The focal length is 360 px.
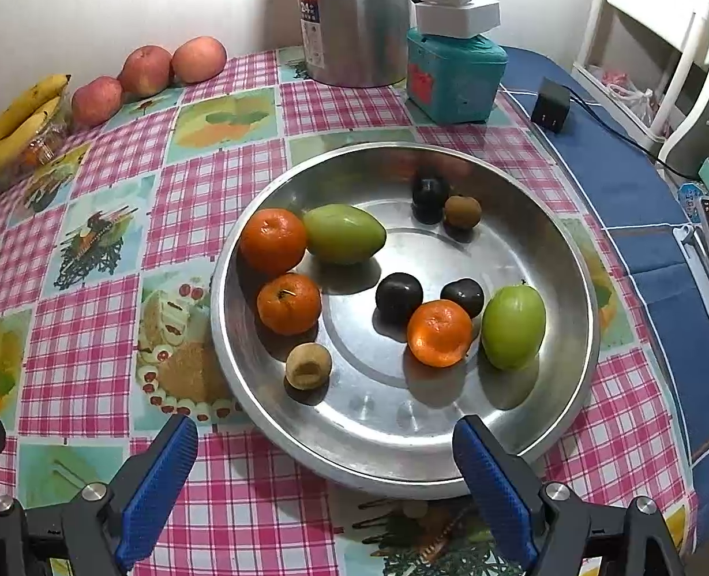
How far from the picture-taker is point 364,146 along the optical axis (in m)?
0.247

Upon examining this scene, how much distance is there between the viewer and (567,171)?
292 millimetres

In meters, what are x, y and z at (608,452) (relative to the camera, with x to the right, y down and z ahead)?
(0.163, 0.096, 0.162)

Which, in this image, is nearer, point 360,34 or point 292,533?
point 292,533

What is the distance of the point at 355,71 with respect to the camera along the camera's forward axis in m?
0.338

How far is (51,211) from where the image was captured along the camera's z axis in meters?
0.278

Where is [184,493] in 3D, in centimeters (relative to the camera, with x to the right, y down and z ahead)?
(-9.5, 11.5, 15.8)

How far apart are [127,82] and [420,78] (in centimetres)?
38.3

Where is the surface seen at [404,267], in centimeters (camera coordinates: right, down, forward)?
(3.3, -1.4, 23.3)

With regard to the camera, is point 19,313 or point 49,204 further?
point 49,204

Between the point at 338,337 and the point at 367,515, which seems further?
the point at 338,337

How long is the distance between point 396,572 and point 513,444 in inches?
3.49

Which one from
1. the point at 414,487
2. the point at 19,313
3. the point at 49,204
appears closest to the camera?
the point at 414,487

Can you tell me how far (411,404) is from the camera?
7.39 inches

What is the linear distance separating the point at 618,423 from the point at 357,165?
0.257 m

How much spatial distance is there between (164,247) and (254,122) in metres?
0.161

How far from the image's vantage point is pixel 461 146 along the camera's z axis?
0.982ft

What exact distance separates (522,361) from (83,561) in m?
0.197

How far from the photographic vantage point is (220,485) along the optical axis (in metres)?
0.162

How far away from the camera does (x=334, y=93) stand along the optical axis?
34.6 cm

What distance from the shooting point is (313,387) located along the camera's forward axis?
183 millimetres

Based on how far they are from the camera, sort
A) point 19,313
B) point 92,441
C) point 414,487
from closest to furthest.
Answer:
point 414,487
point 92,441
point 19,313

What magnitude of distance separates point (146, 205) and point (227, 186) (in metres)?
0.078
